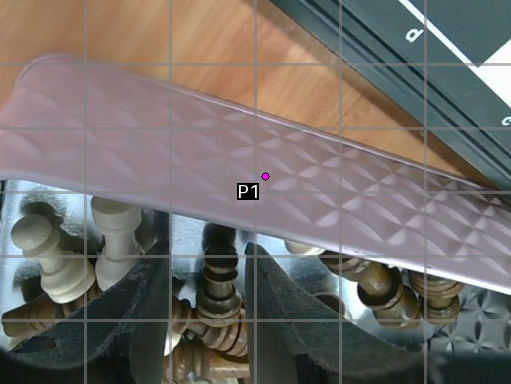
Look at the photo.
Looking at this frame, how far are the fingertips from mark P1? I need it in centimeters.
5.2 cm

